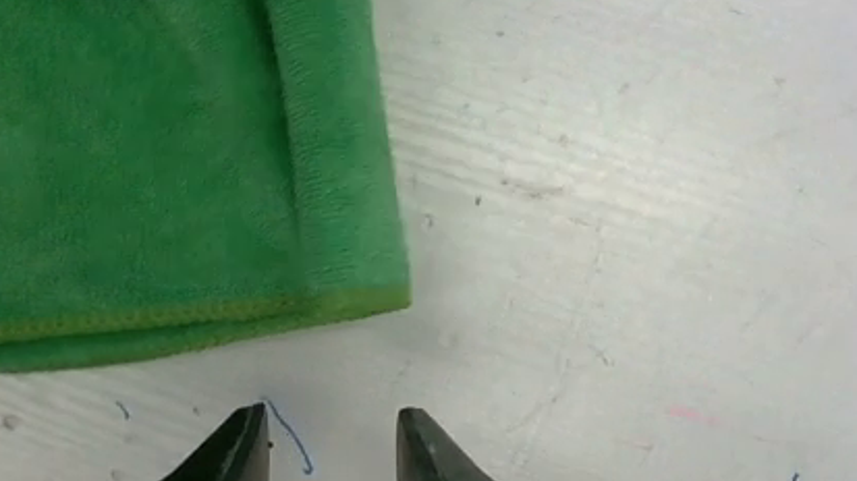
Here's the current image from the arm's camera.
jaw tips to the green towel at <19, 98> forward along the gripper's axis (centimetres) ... 8.8
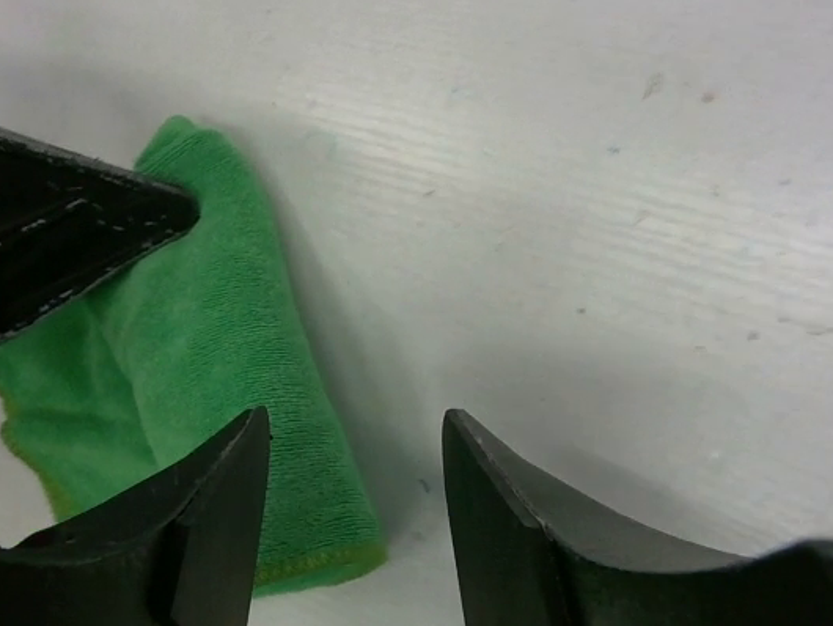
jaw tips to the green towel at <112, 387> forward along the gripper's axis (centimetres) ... 5.6
